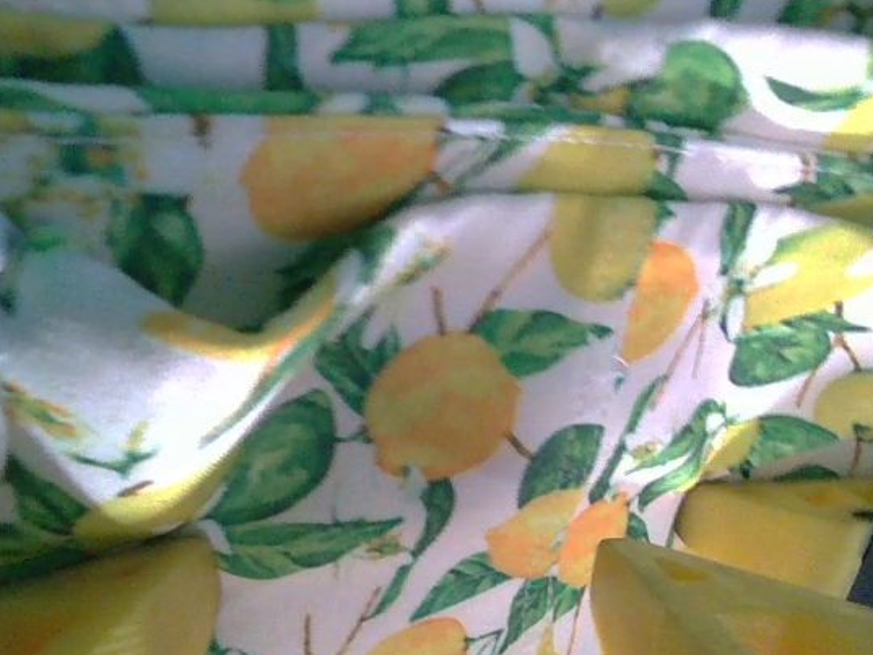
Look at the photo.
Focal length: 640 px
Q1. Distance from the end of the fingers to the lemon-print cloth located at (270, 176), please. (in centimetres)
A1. 5.8 centimetres

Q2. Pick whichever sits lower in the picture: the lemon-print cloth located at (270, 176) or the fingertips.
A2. the fingertips

